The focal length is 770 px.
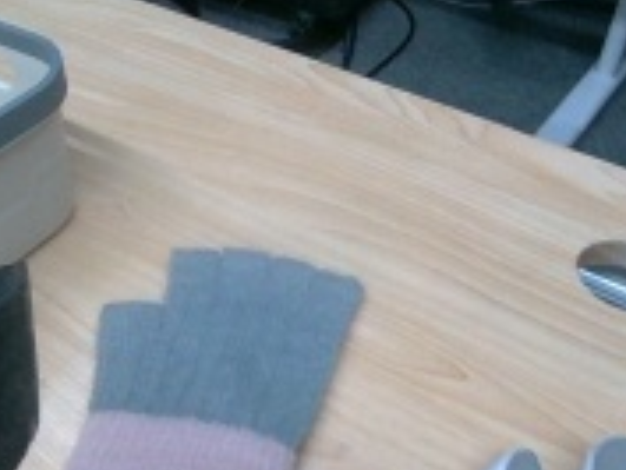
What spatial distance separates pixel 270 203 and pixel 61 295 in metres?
0.12

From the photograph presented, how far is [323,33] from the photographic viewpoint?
1740mm

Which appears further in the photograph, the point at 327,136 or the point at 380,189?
the point at 327,136

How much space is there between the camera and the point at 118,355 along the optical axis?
32.5cm

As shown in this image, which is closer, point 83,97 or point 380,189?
point 380,189

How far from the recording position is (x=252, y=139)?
18.02 inches

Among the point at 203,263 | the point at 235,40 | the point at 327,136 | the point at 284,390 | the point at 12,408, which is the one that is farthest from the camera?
the point at 235,40

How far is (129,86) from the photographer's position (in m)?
0.49

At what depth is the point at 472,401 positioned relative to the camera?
32.7 centimetres

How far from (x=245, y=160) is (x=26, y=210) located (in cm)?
13.2

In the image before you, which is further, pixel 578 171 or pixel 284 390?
pixel 578 171

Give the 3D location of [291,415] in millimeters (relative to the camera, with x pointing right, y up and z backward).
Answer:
(-9, -72, -304)

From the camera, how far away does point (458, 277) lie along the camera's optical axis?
15.01 inches

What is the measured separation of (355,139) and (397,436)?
0.20 metres

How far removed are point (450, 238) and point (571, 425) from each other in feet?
0.39

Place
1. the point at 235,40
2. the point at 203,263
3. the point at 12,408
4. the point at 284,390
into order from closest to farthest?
1. the point at 12,408
2. the point at 284,390
3. the point at 203,263
4. the point at 235,40

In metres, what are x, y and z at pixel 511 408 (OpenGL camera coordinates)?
(0.083, -0.073, -0.325)

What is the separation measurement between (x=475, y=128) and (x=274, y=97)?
12.6cm

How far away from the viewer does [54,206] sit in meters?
0.38

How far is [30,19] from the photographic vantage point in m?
0.55

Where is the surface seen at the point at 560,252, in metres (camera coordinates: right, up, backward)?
(0.125, -0.009, -0.397)

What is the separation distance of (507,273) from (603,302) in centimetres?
4.6

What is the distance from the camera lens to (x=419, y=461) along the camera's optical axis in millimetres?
305
